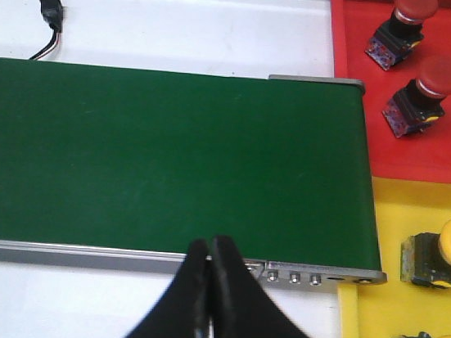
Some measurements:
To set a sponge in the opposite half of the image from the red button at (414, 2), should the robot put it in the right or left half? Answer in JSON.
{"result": "left"}
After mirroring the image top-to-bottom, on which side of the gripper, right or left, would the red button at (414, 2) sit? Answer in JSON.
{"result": "right"}
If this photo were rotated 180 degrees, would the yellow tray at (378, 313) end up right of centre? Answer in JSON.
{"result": "no"}
